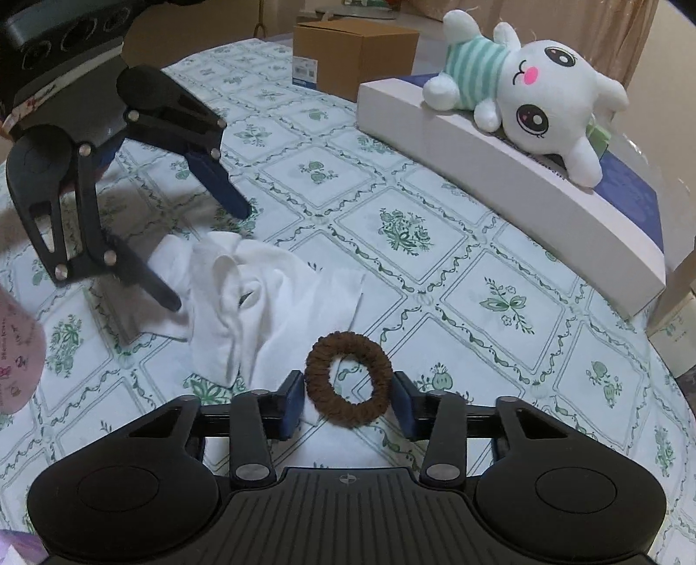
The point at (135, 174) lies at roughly 10.3 in from the camera.
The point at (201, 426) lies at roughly 3.1 in from the camera.
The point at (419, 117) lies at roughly 10.5 in from the camera.
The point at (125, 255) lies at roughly 5.2 in from the camera.
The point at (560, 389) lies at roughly 6.8 in from the camera.
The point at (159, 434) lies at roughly 2.7 in from the camera.
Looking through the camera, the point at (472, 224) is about 9.9 in away.
